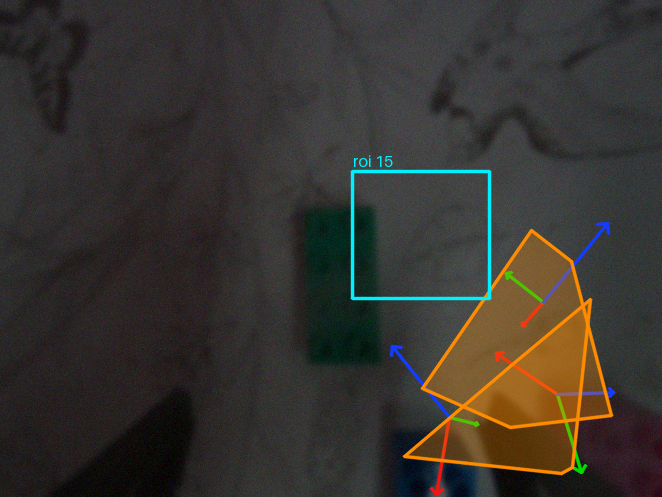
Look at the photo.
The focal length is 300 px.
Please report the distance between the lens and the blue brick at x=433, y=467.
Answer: The depth is 122 millimeters.
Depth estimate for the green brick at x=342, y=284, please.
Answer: About 127 millimeters from the camera.
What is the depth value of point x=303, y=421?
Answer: Approximately 149 millimeters.
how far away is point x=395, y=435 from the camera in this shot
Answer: It's 139 millimeters away.
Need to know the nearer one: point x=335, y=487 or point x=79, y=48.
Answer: Point x=335, y=487.
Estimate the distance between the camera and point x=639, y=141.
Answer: It's about 132 millimeters away.
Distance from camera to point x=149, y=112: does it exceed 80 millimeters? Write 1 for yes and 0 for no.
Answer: 1
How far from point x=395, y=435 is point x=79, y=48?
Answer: 256 millimeters
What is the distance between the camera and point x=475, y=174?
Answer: 141 millimeters from the camera.
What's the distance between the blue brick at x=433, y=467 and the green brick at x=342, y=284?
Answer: 79 millimeters
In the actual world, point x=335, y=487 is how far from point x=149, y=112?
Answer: The distance is about 205 millimeters.
